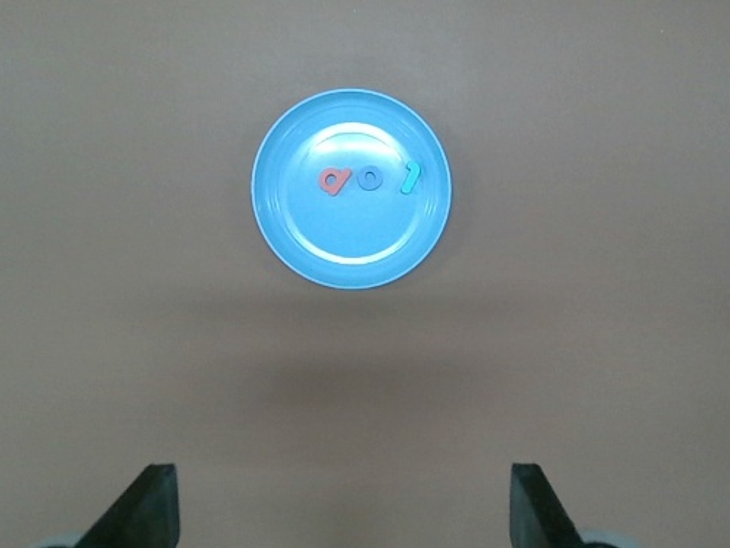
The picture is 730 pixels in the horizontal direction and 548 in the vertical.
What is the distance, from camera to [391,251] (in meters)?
0.584

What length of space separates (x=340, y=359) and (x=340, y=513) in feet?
0.602

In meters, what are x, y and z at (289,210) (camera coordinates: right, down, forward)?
(-0.077, -0.065, 0.580)

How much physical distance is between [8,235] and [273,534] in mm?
434

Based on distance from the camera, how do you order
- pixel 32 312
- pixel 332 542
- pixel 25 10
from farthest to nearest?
pixel 332 542, pixel 32 312, pixel 25 10

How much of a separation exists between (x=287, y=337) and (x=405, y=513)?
0.805 feet

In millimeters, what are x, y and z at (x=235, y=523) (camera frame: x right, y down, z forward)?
(-147, 284, 650)

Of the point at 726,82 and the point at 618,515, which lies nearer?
the point at 726,82

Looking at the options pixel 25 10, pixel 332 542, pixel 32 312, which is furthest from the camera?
pixel 332 542

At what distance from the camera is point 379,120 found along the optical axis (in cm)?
56.2

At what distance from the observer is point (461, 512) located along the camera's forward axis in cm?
64.5

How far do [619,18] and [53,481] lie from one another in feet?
2.569

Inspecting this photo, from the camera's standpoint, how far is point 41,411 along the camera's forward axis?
627 mm

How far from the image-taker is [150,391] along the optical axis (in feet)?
2.041

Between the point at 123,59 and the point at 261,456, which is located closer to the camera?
the point at 123,59

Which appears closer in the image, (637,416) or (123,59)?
(123,59)

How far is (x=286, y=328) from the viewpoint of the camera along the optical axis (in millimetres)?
608

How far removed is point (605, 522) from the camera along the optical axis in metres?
0.647

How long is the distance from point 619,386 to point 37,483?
2.163 ft

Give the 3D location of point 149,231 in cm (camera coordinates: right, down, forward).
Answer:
(-22.4, -4.5, 59.1)

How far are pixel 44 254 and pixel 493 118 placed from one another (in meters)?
0.486

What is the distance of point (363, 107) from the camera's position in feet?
1.828

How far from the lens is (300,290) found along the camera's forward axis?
60.1cm
